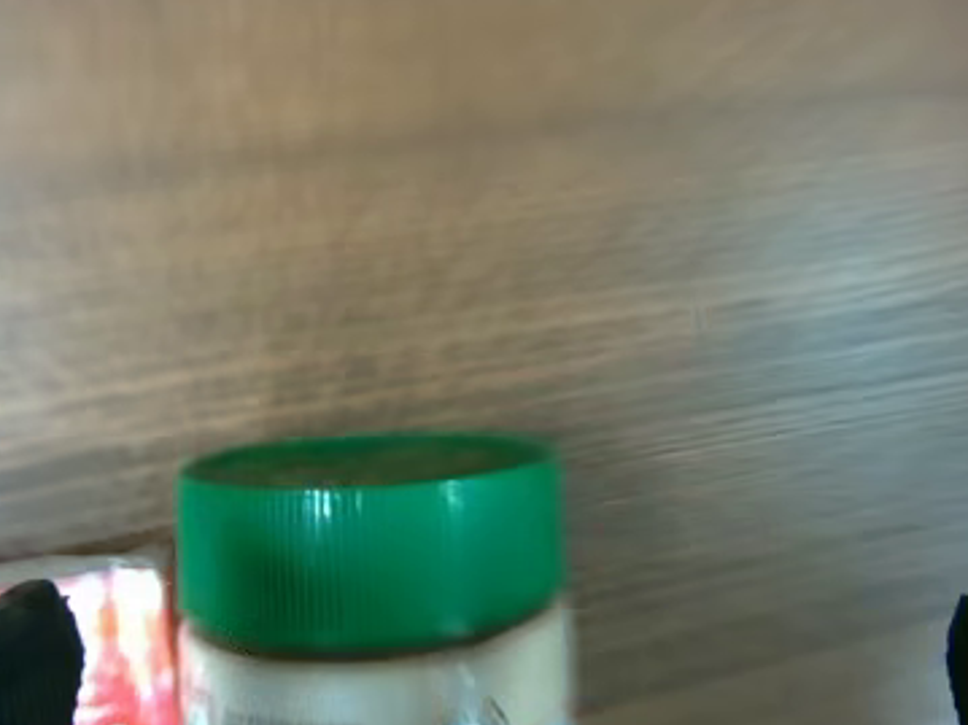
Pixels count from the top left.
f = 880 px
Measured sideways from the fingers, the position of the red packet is 68 millimeters left.
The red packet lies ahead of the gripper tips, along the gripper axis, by 34 millimeters.
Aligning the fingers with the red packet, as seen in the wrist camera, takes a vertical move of 51 millimeters down.
